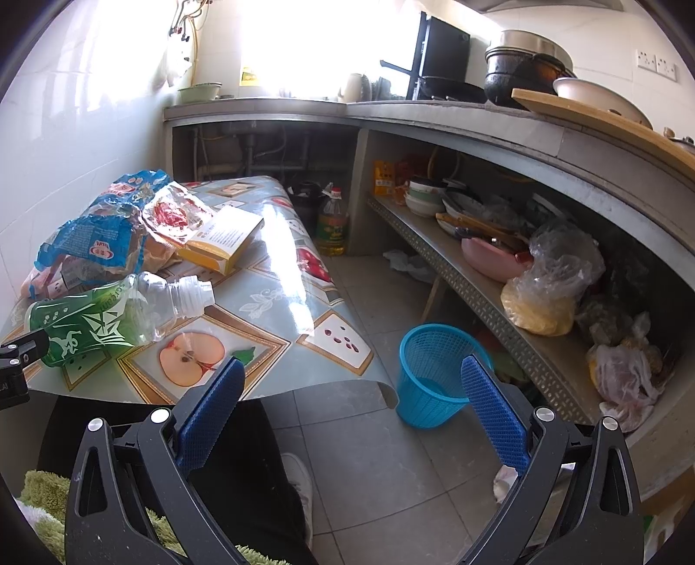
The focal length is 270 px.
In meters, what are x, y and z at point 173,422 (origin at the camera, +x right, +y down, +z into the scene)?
(-0.056, 0.042, 0.061)

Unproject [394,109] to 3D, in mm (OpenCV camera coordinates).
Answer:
(127, -567, 719)

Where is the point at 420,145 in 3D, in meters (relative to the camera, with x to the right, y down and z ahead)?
(0.312, -0.671, 1.128)

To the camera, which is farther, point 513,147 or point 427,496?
point 427,496

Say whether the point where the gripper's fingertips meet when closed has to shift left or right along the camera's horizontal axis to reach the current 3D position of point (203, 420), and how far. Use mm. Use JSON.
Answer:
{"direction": "left", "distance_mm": 51}

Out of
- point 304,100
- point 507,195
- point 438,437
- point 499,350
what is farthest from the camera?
point 304,100

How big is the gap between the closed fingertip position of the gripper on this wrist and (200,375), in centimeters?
15.8

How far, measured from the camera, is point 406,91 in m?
1.021

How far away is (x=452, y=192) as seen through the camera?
3.015 feet

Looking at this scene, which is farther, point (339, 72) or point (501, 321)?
point (339, 72)

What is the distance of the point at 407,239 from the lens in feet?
2.955

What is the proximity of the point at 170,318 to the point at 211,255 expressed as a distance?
0.374 feet

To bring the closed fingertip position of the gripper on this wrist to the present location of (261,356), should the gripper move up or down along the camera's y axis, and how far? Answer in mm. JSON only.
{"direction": "down", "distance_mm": 27}

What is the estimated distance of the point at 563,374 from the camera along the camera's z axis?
39.2 centimetres

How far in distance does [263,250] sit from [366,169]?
921mm

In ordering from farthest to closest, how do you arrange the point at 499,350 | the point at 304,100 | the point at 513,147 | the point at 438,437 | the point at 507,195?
the point at 304,100 > the point at 507,195 > the point at 499,350 > the point at 438,437 > the point at 513,147

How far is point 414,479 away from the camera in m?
0.533

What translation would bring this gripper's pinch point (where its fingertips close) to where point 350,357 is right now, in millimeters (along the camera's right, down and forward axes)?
(-5, 28, 109)

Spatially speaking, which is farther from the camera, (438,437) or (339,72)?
(339,72)

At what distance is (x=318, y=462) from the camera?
0.549 meters

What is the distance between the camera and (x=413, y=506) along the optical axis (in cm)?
47.2

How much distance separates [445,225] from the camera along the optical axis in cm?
86.1

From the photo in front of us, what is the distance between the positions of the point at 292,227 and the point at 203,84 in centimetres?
118.5

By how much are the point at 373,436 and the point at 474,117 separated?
793 millimetres

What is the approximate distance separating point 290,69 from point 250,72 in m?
0.275

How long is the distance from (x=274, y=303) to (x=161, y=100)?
1.288 m

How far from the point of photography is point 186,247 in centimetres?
29.1
